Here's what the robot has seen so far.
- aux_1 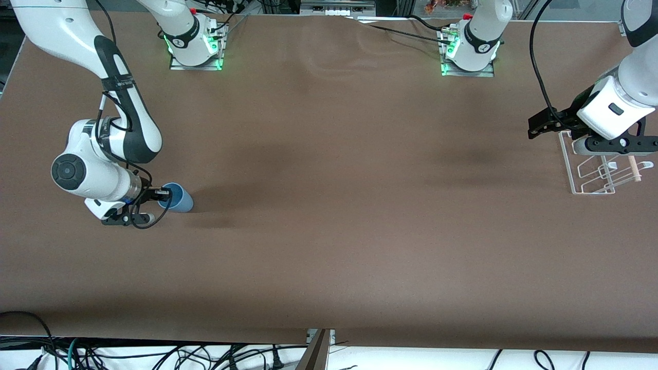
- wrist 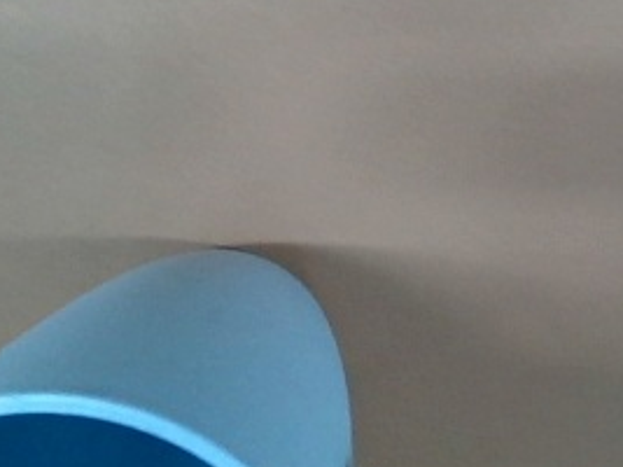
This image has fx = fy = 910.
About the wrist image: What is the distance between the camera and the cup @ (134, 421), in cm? 12.1 cm.
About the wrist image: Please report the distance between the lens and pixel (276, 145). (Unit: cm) 21.6 cm.
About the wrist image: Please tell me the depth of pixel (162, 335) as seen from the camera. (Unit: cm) 14.3 cm.
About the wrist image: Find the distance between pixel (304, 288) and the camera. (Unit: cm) 22.4 cm.
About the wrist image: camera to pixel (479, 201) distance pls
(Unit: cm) 21.3 cm.
